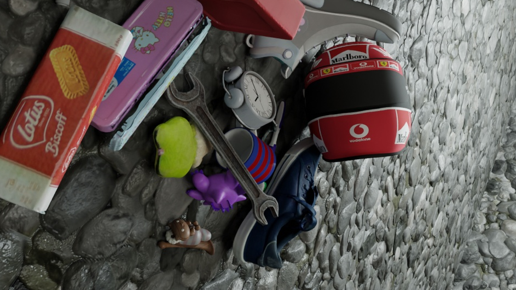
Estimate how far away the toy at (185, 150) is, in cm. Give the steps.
Edge pixels: (180, 116), (180, 178)
Actual span ~ 9.1 cm
Apparent span = 178 - 116 = 62 px
Focal length ~ 500 px
Distance from the camera = focal length * actual span / apparent span = 500 * 9.1 / 62 = 73.4 cm
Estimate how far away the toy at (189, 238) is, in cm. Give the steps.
Edge pixels: (157, 242), (214, 249)
Actual span ~ 9.0 cm
Apparent span = sqrt((214 - 157)**2 + (249 - 242)**2) = 57 px
Distance from the camera = focal length * actual span / apparent span = 500 * 9.0 / 57 = 78.9 cm
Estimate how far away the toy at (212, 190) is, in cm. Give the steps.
Edge pixels: (186, 192), (245, 192)
Actual span ~ 9.3 cm
Apparent span = 245 - 186 = 59 px
Distance from the camera = focal length * actual span / apparent span = 500 * 9.3 / 59 = 78.8 cm
